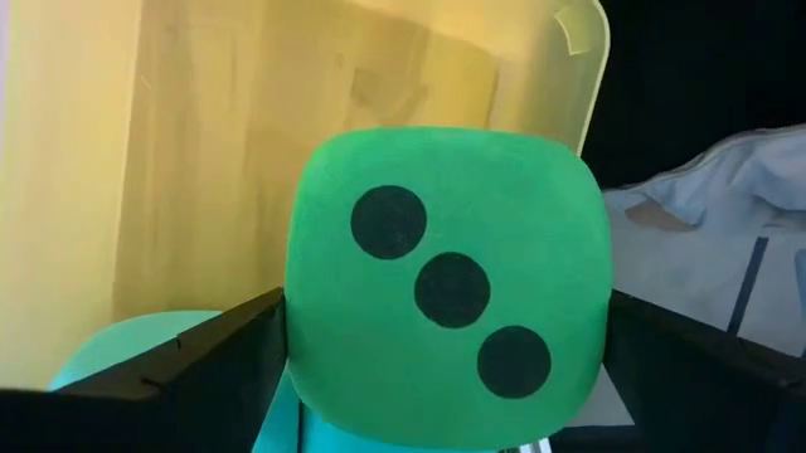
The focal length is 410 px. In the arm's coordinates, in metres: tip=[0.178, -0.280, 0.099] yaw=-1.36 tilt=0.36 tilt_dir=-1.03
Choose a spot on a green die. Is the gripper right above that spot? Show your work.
Green die: pixel (448, 278)
Going straight down, the gripper lands at: (444, 301)
Error right in the image ≈ -0.005 m
Error up in the image ≈ 0.011 m
Image right, in the arm's axes = (cos(yaw), sin(yaw)) = (cos(-1.36), sin(-1.36)) = (0.209, -0.978)
Image up, in the arm's axes = (-sin(yaw), cos(yaw)) = (0.978, 0.209)
Move = error right × image right + error up × image up = -0.005 × (0.209, -0.978) + 0.011 × (0.978, 0.209) = (0.010, 0.007) m
Target = tip + move = (0.178, -0.280) + (0.010, 0.007) = (0.188, -0.273) m
Distance to move = √(0.010² + 0.007²) = 0.012 m
Lined up (within 0.02 m)? 0.012 < 0.02, so yes
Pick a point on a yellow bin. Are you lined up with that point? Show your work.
Yellow bin: pixel (178, 96)
Going straight down, the gripper lands at: (444, 301)
Error right in the image ≈ -0.076 m
Error up in the image ≈ 0.060 m
Image right, in the arm's axes = (cos(yaw), sin(yaw)) = (cos(-1.36), sin(-1.36)) = (0.209, -0.978)
Image up, in the arm's axes = (-sin(yaw), cos(yaw)) = (0.978, 0.209)
Move = error right × image right + error up × image up = -0.076 × (0.209, -0.978) + 0.060 × (0.978, 0.209) = (0.043, 0.087) m
Target = tip + move = (0.178, -0.280) + (0.043, 0.087) = (0.221, -0.193) m
Distance to move = √(0.043² + 0.087²) = 0.097 m
Lined up (within 0.02 m)? 0.097 ≥ 0.02, so no
